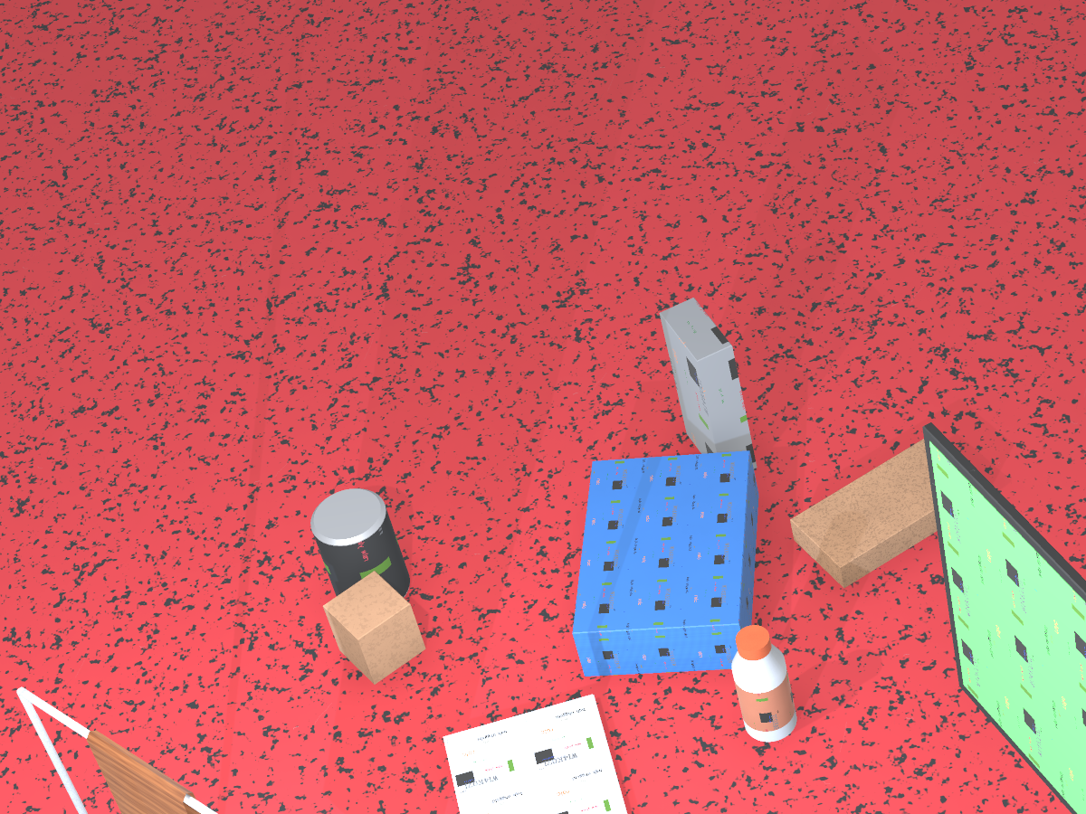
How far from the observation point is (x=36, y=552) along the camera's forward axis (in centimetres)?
283.0

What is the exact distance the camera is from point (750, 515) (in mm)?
2617

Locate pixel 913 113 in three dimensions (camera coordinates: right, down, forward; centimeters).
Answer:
(41.2, -32.6, 305.6)

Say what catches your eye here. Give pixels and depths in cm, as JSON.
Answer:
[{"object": "can", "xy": [358, 540], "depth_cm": 259.9}]

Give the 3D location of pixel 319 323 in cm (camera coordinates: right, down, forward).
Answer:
(-24.4, -9.1, 300.0)

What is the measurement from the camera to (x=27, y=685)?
2.698 metres

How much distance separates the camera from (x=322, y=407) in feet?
9.519

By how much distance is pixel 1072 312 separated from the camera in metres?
2.783

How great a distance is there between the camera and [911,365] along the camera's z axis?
2.773 metres

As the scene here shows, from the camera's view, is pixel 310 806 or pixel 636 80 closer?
pixel 310 806

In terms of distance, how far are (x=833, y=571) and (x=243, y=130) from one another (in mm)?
1055

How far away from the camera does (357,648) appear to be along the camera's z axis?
258.6cm

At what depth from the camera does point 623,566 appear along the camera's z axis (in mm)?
2568

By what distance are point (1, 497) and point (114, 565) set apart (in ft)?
0.605

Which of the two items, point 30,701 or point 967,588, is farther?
point 967,588

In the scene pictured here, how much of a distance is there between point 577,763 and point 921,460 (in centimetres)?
45.6

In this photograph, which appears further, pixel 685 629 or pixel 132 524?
pixel 132 524

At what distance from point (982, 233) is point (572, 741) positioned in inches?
30.05
